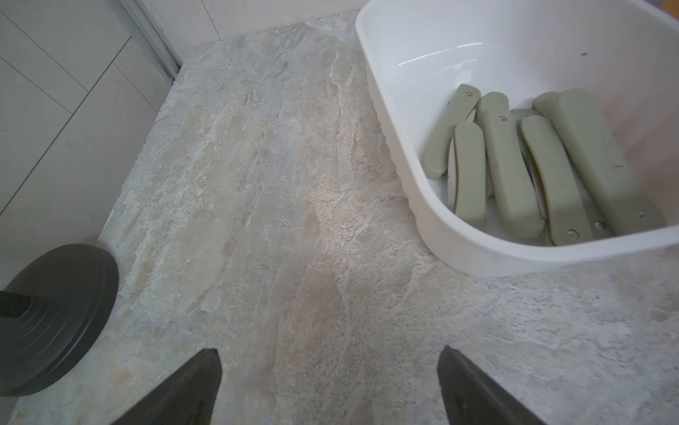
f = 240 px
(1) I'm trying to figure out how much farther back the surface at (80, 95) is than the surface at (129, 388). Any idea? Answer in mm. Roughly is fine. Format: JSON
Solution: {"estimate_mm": 112}
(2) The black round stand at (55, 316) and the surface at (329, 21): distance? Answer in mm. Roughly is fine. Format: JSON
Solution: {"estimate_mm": 416}
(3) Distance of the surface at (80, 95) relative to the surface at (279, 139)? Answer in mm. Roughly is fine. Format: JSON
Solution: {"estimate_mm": 245}
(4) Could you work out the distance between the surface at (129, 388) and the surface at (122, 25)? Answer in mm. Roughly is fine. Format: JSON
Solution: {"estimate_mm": 422}
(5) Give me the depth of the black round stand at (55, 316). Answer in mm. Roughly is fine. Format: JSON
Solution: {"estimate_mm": 180}
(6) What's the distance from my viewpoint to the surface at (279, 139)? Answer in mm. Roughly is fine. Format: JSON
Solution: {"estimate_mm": 244}
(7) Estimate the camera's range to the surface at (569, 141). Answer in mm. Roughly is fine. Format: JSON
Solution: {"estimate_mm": 155}
